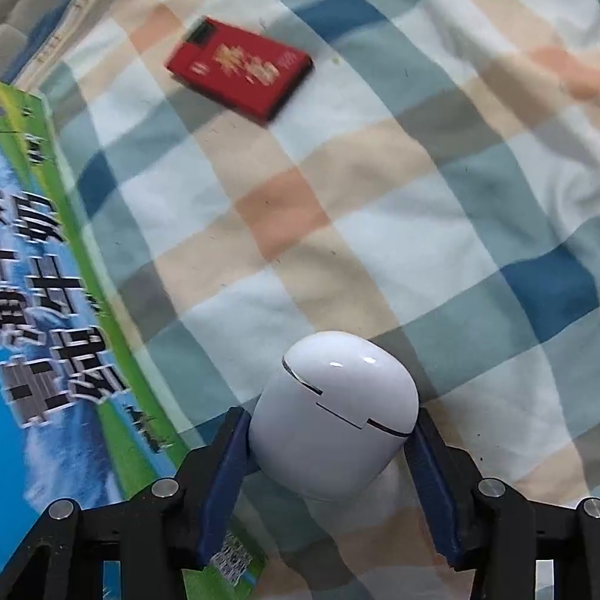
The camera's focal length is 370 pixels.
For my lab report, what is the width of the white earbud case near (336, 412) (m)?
~0.046 m.

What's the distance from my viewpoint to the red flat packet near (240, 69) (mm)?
~134 mm.

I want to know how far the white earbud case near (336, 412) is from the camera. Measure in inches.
~4.0 in.

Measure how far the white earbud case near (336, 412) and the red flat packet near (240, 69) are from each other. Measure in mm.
~149 mm.

